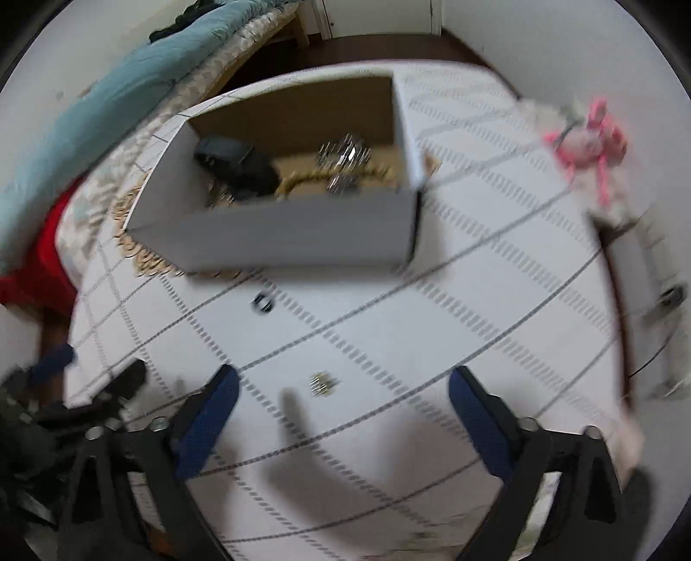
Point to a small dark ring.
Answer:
(262, 303)

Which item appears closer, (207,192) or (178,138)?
(178,138)

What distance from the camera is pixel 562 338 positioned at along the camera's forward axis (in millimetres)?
126

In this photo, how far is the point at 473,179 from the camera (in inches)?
6.89

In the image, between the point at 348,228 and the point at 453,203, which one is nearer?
the point at 348,228

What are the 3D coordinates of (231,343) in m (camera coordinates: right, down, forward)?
(-0.073, 0.033, 0.162)

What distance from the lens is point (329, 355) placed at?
150mm

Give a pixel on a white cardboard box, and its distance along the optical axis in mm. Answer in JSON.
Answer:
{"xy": [277, 237], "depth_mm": 137}

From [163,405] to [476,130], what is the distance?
0.356 meters

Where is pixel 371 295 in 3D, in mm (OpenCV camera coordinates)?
(16, 1, 158)

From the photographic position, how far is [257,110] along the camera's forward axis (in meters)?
0.165

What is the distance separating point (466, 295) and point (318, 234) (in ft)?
0.305

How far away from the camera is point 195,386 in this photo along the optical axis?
0.156 metres

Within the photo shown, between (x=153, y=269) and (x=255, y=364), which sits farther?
(x=153, y=269)

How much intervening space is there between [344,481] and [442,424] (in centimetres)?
6.4

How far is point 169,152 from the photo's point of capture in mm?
153

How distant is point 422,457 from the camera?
0.399 ft

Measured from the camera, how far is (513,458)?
0.188ft

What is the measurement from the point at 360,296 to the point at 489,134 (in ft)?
0.656

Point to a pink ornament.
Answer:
(592, 138)
